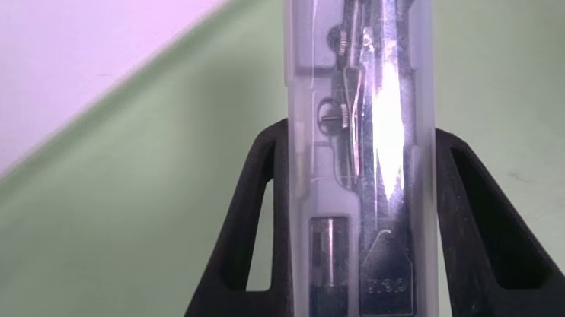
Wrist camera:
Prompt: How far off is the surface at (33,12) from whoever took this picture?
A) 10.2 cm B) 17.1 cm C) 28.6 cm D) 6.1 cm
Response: C

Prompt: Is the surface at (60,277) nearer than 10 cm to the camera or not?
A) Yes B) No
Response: B

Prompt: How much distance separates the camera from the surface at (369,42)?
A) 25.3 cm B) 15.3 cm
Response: B

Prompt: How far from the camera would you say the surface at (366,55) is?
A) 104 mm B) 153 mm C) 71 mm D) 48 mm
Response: B

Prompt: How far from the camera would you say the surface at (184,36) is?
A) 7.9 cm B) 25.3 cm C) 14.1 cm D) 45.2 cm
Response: B

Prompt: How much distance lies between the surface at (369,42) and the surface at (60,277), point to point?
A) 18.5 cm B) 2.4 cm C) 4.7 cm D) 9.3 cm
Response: A

